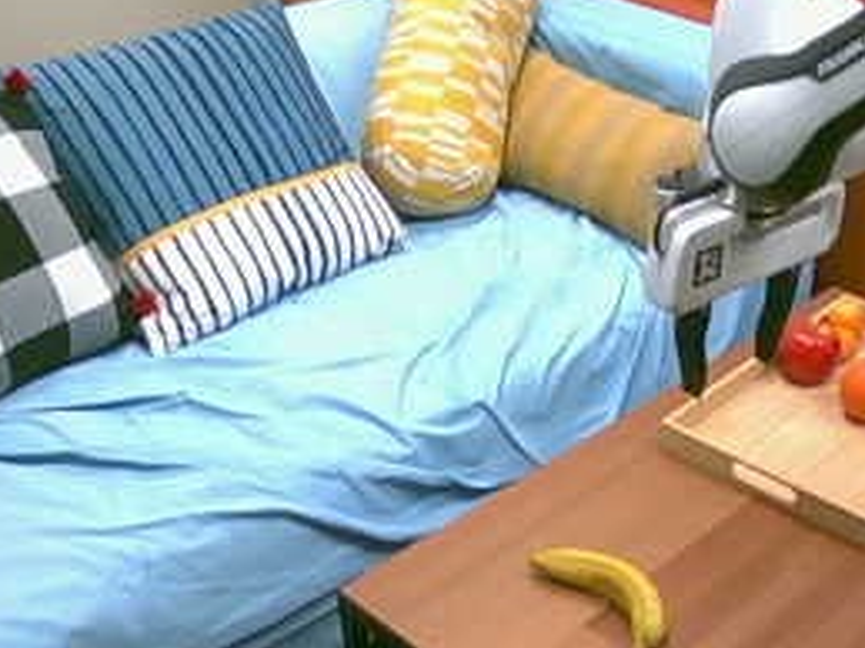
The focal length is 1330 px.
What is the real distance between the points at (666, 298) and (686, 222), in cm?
6.2
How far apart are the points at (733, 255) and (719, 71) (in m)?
0.15
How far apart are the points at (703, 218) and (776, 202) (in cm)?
12.0
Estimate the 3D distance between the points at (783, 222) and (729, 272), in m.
0.07
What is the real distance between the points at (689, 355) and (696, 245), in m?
0.12
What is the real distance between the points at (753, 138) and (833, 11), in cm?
13.4
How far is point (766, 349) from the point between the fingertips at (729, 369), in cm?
4.1
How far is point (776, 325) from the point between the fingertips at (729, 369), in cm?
5.5
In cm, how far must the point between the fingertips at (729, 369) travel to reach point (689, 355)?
6.3
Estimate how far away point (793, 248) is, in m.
1.10
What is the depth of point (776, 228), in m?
1.07
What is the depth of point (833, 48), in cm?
81.3
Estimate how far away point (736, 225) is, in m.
1.03
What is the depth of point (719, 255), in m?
1.04
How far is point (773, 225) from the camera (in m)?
1.07
